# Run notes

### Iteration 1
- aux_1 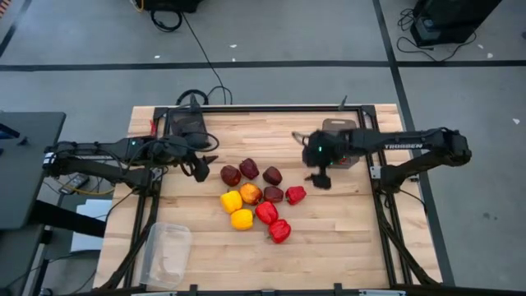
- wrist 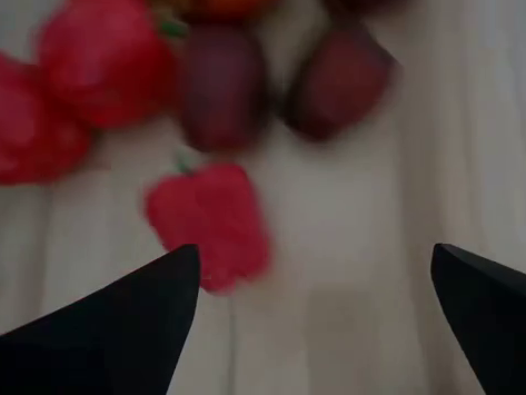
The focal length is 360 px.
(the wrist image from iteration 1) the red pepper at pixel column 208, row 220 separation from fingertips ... 94 millimeters

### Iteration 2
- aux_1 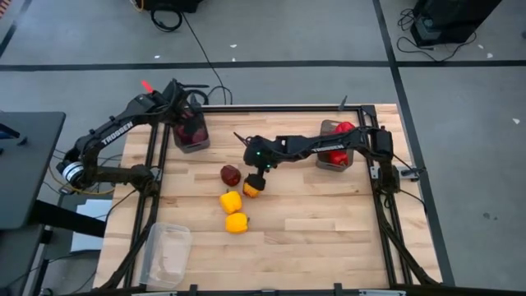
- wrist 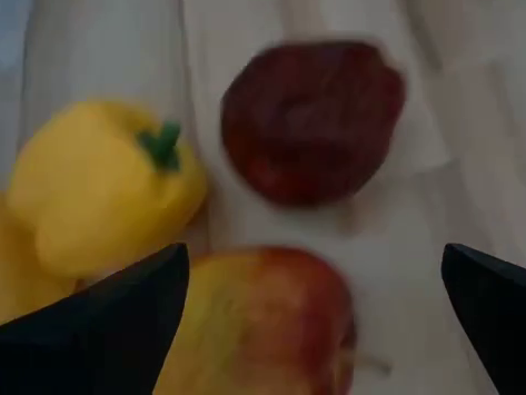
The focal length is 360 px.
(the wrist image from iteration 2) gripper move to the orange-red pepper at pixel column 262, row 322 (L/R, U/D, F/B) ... left: 18 millimeters; down: 21 millimeters; back: 3 millimeters
